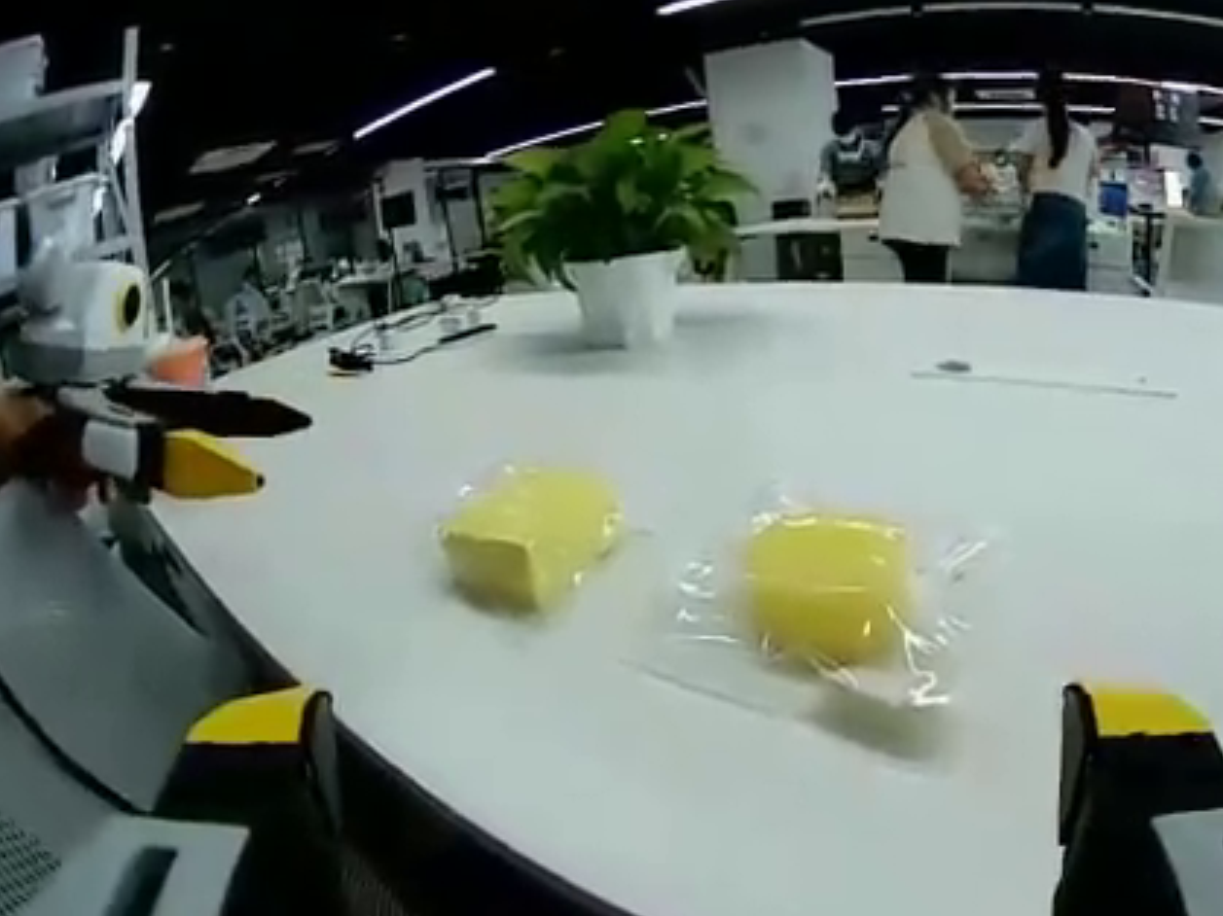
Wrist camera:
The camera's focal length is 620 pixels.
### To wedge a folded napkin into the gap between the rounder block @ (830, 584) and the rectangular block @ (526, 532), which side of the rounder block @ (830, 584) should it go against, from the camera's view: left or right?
Left.

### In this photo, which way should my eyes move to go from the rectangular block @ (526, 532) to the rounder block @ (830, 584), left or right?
Right.

